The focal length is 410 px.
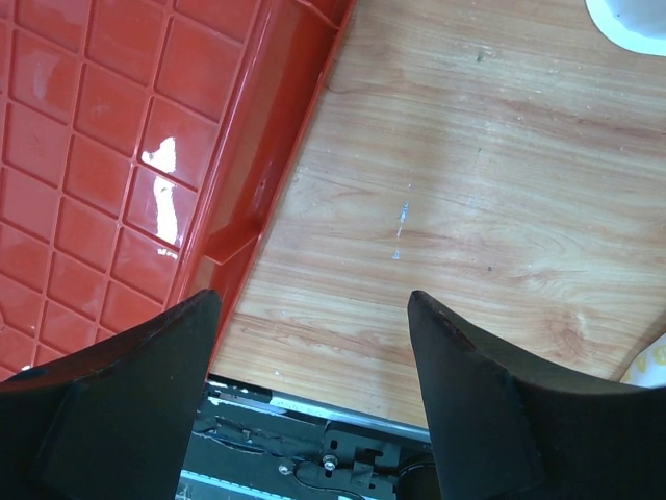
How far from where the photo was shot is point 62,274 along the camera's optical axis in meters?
0.25

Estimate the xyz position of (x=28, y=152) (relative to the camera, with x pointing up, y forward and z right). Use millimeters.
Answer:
(54, 229, -172)

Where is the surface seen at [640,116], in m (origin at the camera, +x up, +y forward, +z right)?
(0.076, 0.232, 0.180)

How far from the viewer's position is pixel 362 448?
35.1 cm

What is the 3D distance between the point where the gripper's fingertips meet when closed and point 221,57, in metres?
0.12

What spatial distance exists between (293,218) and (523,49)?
6.97 inches

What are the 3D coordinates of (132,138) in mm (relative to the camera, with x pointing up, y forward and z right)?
(58, 213, -104)

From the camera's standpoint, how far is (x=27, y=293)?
26.4 centimetres

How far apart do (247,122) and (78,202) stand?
113mm

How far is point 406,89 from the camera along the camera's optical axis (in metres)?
0.25

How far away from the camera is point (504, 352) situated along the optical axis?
0.09 m

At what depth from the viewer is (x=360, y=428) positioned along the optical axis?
34.9 cm

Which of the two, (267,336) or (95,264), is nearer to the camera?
(95,264)

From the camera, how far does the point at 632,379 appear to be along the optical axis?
10.72 inches

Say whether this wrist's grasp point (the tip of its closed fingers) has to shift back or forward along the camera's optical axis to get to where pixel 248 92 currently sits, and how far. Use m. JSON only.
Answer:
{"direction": "forward", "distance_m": 0.045}

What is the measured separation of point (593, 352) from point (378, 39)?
0.26m

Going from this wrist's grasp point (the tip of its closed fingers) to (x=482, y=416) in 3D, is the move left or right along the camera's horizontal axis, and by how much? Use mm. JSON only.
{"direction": "right", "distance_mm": 37}

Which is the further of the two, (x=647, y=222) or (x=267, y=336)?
(x=267, y=336)

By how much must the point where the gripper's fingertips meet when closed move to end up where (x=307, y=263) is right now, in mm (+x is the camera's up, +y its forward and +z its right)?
(8, 154, -10)

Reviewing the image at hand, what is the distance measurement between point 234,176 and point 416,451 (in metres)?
0.27

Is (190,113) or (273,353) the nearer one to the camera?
(190,113)

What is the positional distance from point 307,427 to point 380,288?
0.15 m

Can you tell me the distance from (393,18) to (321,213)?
5.10 inches

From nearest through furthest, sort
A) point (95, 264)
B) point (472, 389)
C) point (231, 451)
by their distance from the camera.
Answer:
point (472, 389)
point (95, 264)
point (231, 451)

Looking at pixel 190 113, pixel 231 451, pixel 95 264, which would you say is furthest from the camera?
pixel 231 451

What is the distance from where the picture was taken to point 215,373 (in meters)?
0.36

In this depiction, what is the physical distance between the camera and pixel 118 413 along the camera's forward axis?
0.08 m
